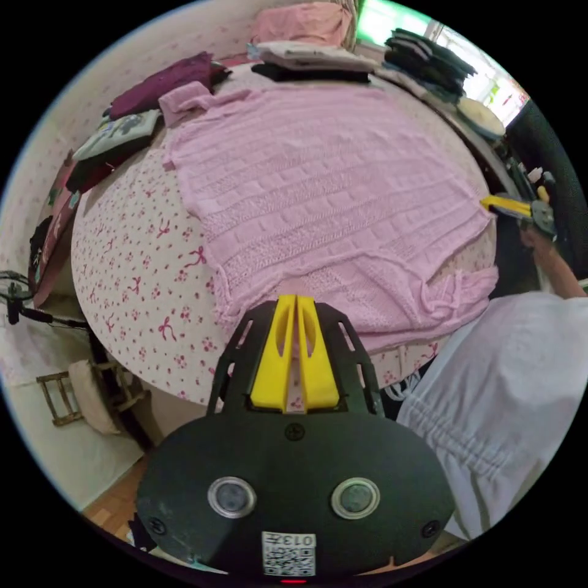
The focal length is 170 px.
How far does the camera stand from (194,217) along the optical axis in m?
0.188

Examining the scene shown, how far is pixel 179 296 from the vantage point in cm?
17.8

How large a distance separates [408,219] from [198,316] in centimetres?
29.8

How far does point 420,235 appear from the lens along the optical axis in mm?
194

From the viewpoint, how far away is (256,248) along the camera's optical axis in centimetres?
18.3

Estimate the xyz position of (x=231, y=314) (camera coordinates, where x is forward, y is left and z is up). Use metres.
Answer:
(0.167, 0.066, -0.016)

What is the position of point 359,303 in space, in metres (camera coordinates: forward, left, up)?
(0.179, -0.067, -0.005)

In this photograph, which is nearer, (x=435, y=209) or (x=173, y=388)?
(x=173, y=388)

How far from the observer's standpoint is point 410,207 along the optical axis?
0.651 ft

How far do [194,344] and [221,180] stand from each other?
216mm

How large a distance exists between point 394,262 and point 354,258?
0.171 feet

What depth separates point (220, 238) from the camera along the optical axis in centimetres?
18.2

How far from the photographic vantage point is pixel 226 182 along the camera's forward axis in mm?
193

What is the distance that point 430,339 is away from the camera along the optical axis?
0.593 feet

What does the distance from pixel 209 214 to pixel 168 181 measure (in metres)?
0.129

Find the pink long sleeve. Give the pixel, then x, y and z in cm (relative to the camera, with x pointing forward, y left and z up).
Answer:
(331, 202), at (19.1, -4.2, 11.7)
